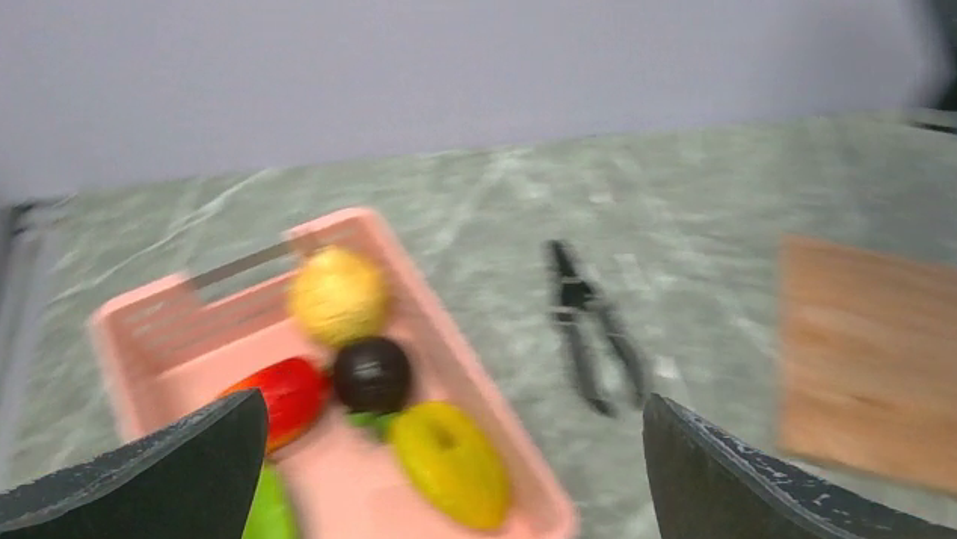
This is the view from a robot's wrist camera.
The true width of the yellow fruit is 6 centimetres.
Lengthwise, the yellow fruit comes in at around 10 centimetres.
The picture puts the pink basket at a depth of 48 centimetres.
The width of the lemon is 8 centimetres.
